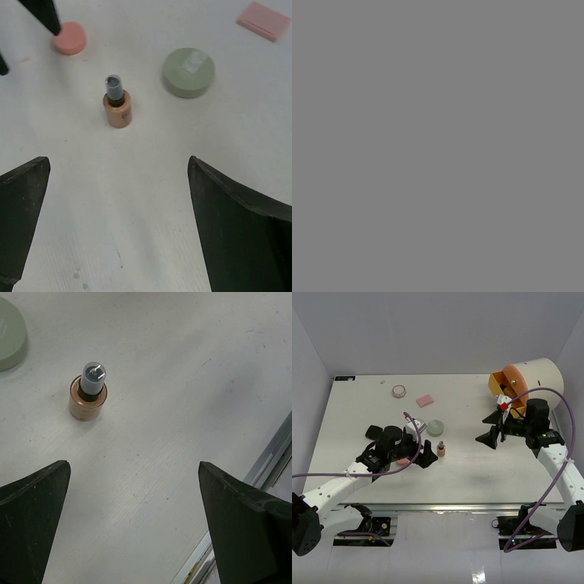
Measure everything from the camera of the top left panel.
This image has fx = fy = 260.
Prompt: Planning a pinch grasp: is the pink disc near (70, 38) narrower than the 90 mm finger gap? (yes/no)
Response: yes

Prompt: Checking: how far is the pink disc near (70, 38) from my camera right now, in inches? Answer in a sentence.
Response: The z-distance from the camera to the pink disc near (70, 38) is 17.1 in.

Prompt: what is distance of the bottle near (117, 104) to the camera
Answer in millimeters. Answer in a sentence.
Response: The bottle near (117, 104) lies at roughly 333 mm from the camera.

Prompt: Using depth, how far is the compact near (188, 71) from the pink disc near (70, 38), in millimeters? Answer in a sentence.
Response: The vector from the compact near (188, 71) to the pink disc near (70, 38) has a length of 202 mm.

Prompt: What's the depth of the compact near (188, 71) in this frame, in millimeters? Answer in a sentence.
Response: The distance between the lens and the compact near (188, 71) is 383 mm.

